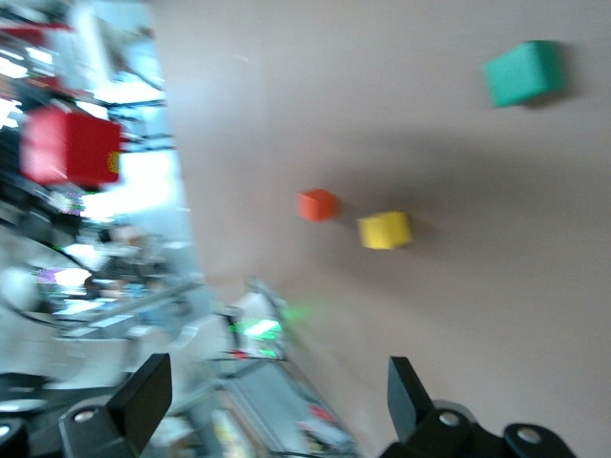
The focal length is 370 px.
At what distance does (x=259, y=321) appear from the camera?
1.133 meters

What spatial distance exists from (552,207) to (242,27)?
0.747 metres

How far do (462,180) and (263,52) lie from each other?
0.541 metres

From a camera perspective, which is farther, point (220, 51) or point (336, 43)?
point (220, 51)

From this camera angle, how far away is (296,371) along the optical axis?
44.69 inches

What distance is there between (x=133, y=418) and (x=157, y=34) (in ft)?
4.987

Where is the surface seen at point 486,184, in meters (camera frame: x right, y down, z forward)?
(0.230, -0.059, 0.474)

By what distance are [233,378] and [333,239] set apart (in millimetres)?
596

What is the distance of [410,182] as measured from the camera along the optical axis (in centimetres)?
57.4

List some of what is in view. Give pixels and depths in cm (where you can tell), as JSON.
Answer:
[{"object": "yellow cube", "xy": [385, 230], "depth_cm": 58.0}, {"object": "red block", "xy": [69, 146]}, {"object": "orange cube", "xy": [318, 204], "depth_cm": 71.7}]

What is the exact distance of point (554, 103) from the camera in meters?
0.387

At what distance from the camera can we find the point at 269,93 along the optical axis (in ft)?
2.719

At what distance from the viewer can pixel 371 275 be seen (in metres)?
0.714

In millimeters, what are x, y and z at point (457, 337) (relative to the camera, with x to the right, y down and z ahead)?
(237, 169, 582)

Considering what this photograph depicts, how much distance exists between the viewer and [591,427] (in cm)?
45.0

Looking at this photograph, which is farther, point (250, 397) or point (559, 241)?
point (250, 397)

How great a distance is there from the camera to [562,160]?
395 mm

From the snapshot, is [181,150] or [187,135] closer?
[187,135]
